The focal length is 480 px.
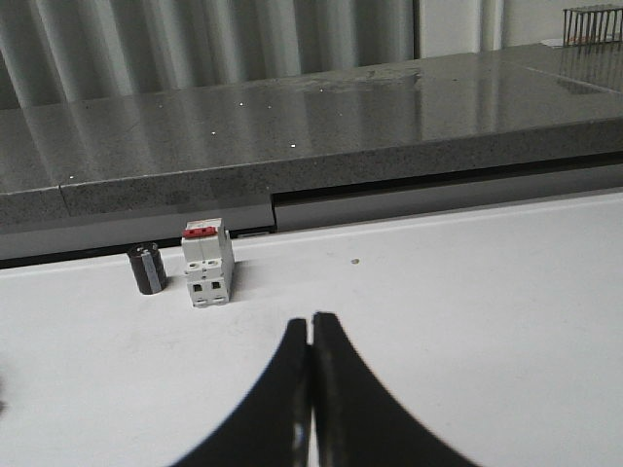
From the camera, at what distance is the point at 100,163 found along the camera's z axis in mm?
592

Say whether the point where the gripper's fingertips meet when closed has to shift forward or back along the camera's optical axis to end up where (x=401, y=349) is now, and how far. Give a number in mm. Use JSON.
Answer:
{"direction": "forward", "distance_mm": 261}

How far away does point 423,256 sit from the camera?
1.633 feet

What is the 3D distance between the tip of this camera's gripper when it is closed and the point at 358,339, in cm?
28.8

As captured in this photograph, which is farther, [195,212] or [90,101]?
[90,101]

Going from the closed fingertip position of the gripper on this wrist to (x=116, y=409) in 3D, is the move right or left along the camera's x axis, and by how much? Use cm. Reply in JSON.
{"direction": "left", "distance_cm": 14.5}

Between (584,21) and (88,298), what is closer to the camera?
(88,298)

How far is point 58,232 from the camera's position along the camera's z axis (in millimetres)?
574

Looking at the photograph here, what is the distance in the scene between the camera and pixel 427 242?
521 millimetres

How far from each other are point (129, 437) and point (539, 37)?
113.4 centimetres

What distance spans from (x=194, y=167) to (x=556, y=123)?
404mm

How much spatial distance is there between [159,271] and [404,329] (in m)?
0.25

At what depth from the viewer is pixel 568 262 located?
46.0 centimetres

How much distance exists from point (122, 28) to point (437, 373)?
3.213 feet

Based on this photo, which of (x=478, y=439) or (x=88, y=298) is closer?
(x=478, y=439)

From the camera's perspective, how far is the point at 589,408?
31.1cm

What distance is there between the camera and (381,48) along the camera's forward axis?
3.613 feet

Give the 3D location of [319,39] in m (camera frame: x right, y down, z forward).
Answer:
(0.026, -0.411, 1.081)

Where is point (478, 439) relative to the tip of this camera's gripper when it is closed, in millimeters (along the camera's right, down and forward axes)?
(102, 102, 183)

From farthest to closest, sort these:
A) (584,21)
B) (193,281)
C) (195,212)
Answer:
(584,21) > (195,212) > (193,281)

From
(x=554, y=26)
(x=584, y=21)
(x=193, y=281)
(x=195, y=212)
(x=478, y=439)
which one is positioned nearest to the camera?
(x=478, y=439)

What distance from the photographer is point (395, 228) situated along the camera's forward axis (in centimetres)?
56.0

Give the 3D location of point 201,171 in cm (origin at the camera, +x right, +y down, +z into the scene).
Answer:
(-11.8, -5.6, 53.0)

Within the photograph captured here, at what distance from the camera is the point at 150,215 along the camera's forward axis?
563 millimetres

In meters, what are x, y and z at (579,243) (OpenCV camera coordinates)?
(0.273, 0.022, 0.486)

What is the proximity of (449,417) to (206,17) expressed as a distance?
3.200 ft

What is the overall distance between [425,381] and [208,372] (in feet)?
0.55
